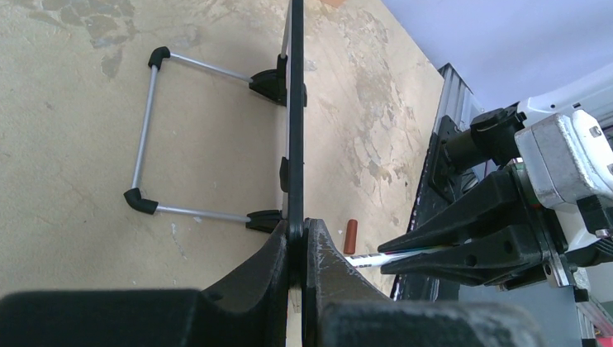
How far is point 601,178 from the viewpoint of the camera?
0.484ft

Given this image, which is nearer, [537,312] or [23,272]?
[23,272]

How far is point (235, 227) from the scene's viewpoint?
325 millimetres

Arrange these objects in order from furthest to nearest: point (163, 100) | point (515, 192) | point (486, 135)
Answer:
point (486, 135), point (163, 100), point (515, 192)

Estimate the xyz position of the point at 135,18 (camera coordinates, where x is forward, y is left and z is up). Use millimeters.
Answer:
(341, 162, 147)

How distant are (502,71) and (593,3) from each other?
0.193m

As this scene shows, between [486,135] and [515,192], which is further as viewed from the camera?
[486,135]

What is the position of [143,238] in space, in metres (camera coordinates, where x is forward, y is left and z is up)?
(0.274, 0.123, -0.049)

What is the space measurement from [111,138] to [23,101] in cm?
6.0

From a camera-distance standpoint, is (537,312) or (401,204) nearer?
(401,204)

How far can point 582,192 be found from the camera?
0.150 metres

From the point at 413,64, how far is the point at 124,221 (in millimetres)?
605

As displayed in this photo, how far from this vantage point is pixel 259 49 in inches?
17.03

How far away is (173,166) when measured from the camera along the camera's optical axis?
12.21 inches

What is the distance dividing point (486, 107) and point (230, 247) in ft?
2.501

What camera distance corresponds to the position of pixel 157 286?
0.879ft

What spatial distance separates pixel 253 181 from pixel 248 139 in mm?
47

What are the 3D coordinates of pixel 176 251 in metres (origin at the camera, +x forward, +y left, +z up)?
(0.285, 0.102, -0.062)

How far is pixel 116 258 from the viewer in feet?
0.848

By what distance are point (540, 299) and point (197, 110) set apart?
701mm

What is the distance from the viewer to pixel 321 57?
0.507 meters

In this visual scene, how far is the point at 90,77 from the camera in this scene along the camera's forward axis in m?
0.294

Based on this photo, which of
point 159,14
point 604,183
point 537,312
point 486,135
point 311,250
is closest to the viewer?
point 311,250
